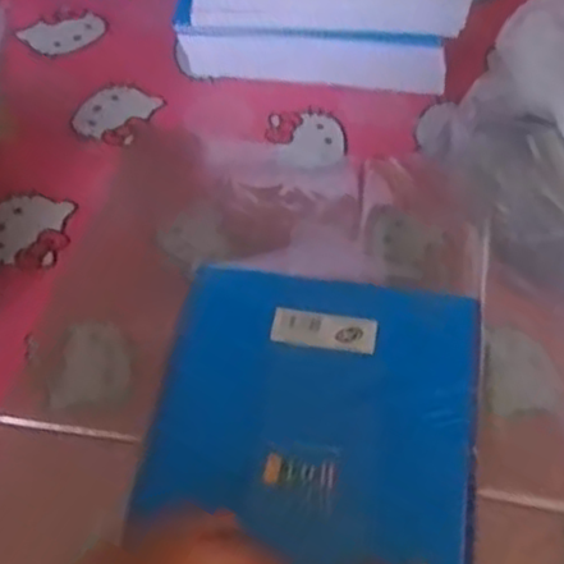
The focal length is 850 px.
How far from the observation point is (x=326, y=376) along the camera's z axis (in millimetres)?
573

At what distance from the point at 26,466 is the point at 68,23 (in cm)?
50.7

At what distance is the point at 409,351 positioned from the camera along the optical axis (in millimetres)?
587

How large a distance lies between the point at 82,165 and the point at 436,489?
1.446ft

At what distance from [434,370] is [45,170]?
0.40 metres

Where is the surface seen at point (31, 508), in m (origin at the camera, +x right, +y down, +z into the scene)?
(-0.163, 0.150, 0.581)

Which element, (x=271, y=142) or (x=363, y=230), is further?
(x=271, y=142)

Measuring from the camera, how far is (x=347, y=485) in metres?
0.53

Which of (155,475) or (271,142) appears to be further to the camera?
(271,142)

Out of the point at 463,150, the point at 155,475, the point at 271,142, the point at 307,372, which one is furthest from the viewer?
the point at 271,142

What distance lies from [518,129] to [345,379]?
0.27 meters

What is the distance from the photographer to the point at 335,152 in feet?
2.62

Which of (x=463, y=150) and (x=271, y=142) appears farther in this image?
(x=271, y=142)

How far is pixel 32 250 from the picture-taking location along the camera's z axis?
72.1 cm

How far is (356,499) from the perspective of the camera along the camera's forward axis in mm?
519

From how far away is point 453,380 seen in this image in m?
0.57

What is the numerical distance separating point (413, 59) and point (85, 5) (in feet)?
1.20

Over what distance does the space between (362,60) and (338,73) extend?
28mm

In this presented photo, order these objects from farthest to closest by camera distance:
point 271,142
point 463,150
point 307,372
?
point 271,142 → point 463,150 → point 307,372

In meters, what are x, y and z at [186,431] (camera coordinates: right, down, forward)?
(-0.058, 0.092, 0.533)

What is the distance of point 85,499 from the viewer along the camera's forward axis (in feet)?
1.93

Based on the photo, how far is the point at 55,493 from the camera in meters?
0.59

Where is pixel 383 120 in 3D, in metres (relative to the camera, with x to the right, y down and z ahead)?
(0.099, -0.156, 0.823)
